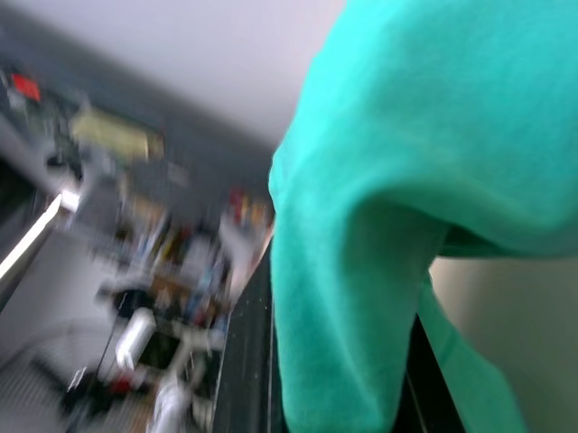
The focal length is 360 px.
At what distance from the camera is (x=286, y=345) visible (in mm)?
62

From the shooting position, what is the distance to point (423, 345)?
67mm

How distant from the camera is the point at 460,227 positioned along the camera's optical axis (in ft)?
0.215

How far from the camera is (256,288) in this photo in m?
0.071

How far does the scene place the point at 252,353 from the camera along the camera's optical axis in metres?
0.064

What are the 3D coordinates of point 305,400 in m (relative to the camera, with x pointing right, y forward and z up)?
(0.003, 0.059, -0.032)

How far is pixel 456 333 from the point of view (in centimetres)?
11.0

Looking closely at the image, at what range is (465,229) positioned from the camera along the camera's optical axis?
2.58 inches

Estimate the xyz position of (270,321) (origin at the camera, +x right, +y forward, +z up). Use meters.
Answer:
(-0.003, 0.066, -0.020)

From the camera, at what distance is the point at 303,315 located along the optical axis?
0.061 metres

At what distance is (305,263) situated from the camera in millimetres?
61

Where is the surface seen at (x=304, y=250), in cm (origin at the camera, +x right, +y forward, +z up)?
(0.3, 6.2, -0.7)
